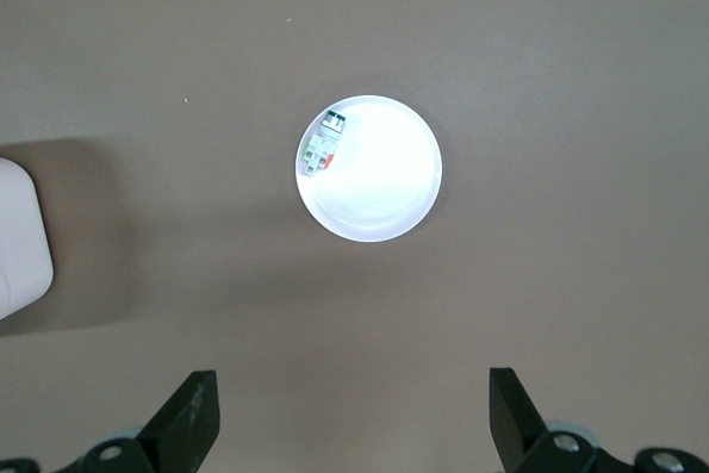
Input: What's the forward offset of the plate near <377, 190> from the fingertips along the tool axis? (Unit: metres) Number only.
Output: 0.441
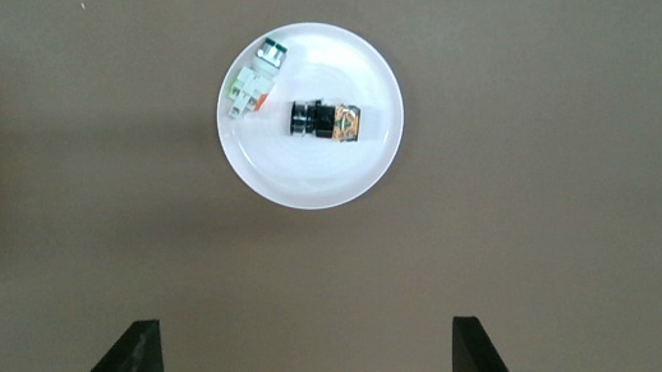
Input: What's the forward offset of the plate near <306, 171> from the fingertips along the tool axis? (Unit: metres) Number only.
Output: 0.348
